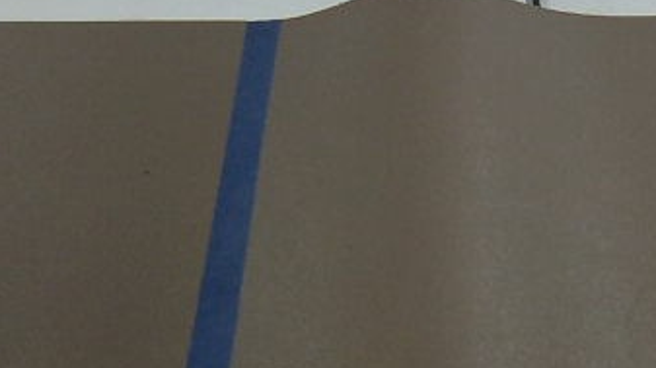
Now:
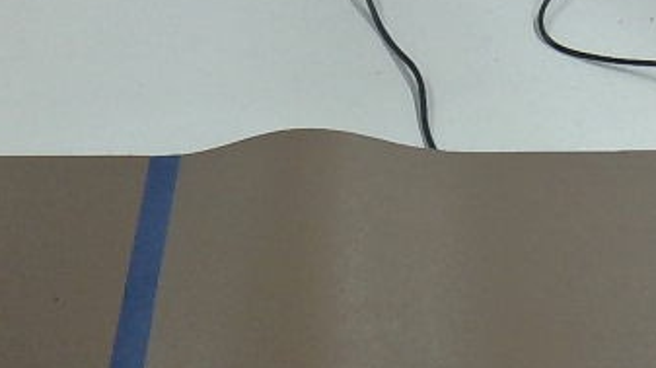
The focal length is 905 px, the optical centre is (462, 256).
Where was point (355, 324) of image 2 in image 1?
[489, 203]
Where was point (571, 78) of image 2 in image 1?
out of view
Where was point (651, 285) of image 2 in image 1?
out of view
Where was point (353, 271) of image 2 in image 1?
[483, 145]
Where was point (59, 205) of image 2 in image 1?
[148, 72]
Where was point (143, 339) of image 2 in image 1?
[245, 217]
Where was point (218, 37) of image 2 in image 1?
out of view
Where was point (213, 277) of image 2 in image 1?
[323, 150]
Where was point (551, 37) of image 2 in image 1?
out of view
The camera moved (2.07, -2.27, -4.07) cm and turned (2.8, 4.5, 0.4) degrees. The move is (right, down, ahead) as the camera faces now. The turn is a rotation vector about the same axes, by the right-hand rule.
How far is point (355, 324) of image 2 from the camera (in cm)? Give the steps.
Same point in image 1: (489, 203)
Lens distortion: small
With the camera's turn undone = (489, 203) rotated by (-2.8, -4.5, -0.4) degrees = (418, 247)
Parallax in y = 247 - 324 = -77 px
Pixels from centre = 247 - 256 = -9 px
Depth = (focal length * move down - pixels from centre * move ahead) / parallax = (905 * (-2.27) - (-9) * (-4.07)) / (-77) = (-2054.35 - 36.63) / (-77) = -2090.98 / (-77) = 27.2 cm
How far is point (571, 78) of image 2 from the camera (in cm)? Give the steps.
Same point in image 1: out of view, so can't triangulate
Estimated depth ~ 51.3 cm
